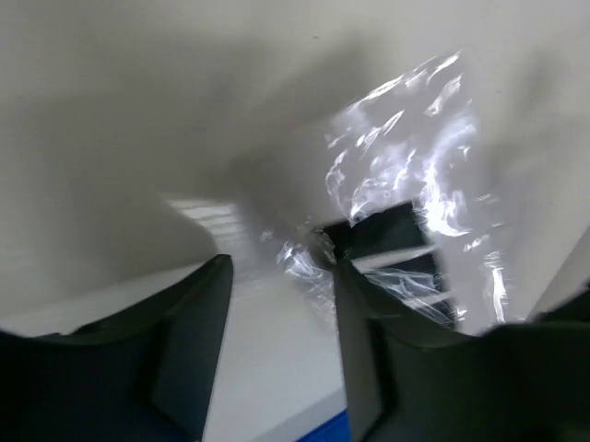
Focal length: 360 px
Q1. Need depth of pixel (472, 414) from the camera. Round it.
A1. About 4 cm.

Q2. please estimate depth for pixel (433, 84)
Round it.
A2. About 18 cm.

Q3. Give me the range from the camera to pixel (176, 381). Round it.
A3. About 8 cm.

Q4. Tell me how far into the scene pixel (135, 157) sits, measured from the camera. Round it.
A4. About 11 cm.

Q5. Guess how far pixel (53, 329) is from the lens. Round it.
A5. About 12 cm.

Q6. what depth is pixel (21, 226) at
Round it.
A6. About 10 cm.

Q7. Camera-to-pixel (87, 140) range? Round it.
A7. About 10 cm.

